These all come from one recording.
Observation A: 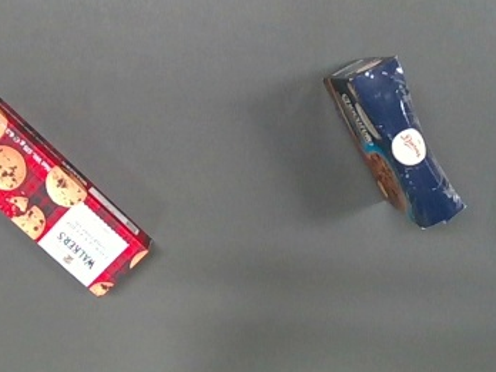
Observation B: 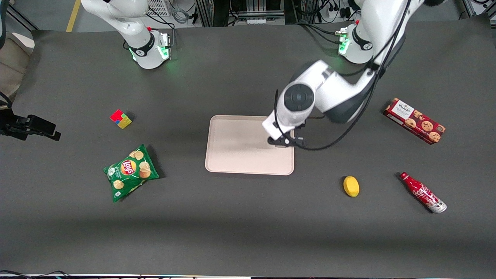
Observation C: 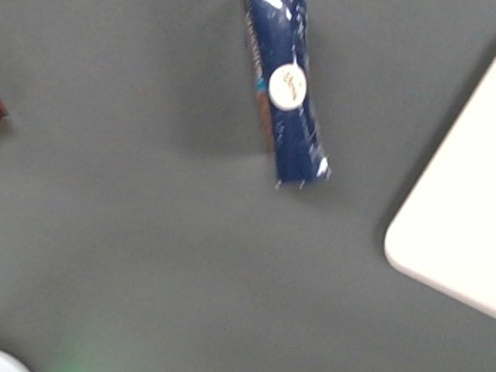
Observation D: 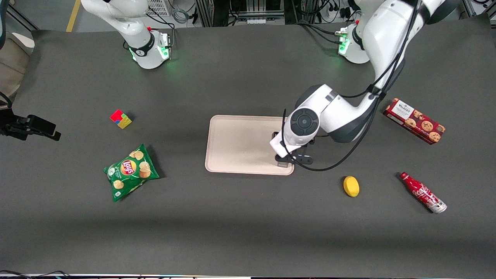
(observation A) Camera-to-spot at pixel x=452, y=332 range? 59.4 centimetres.
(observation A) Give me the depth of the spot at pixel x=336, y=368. 60.0 centimetres.
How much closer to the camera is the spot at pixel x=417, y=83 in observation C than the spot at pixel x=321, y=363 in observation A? 9.8 centimetres.
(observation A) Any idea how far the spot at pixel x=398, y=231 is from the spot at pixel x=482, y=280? 10.9 centimetres.
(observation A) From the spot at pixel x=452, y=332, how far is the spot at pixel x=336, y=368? 12.6 centimetres.
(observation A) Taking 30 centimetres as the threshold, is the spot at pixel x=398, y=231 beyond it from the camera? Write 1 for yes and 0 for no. 1
